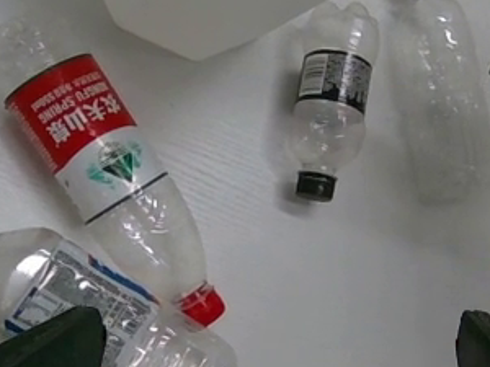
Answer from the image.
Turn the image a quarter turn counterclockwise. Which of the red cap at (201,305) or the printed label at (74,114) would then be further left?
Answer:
the printed label
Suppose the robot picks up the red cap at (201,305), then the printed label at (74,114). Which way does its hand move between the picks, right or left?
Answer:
left
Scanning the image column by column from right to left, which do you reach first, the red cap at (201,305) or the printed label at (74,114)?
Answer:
the red cap
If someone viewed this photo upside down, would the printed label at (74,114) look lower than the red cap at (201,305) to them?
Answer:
yes
